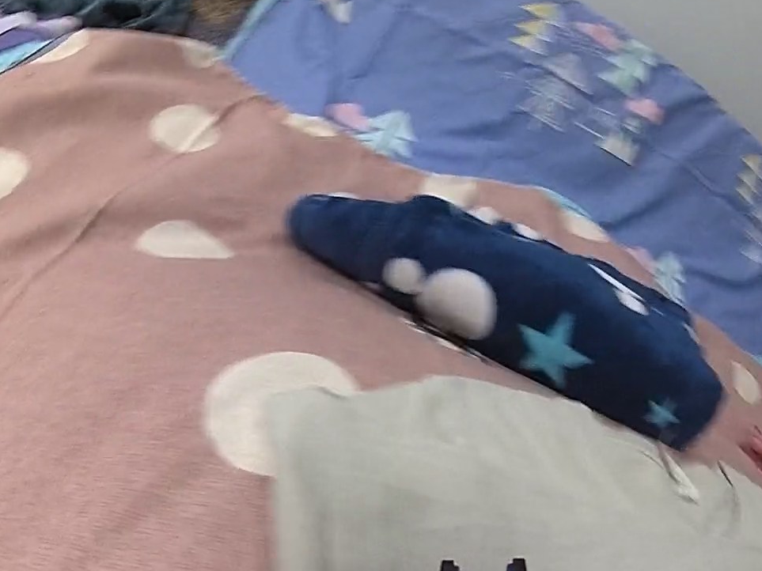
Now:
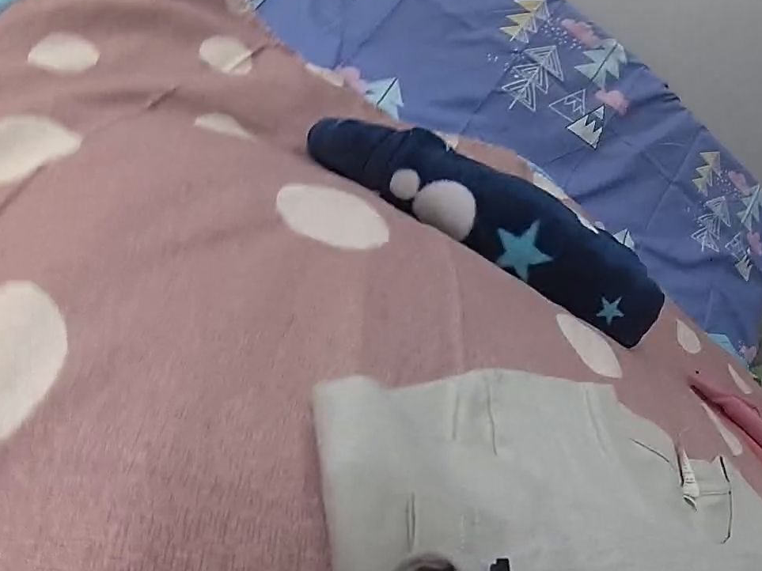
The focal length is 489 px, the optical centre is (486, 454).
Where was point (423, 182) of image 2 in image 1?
[427, 271]
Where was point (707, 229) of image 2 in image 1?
[756, 242]
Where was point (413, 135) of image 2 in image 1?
[412, 211]
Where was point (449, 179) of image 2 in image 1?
[459, 267]
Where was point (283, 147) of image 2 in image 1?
[255, 241]
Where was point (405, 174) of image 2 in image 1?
[403, 264]
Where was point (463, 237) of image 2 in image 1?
[478, 340]
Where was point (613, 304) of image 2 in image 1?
[666, 409]
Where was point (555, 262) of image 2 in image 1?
[596, 365]
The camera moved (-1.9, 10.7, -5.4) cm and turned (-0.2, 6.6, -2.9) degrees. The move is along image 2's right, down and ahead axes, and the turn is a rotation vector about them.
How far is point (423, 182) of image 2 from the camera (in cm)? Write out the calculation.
In image 1: (427, 271)
Lens distortion: too large to triangulate
Estimated depth ≈ 38.7 cm
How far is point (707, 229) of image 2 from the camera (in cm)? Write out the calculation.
In image 1: (756, 242)
Lens distortion: too large to triangulate
Estimated depth ≈ 107.5 cm
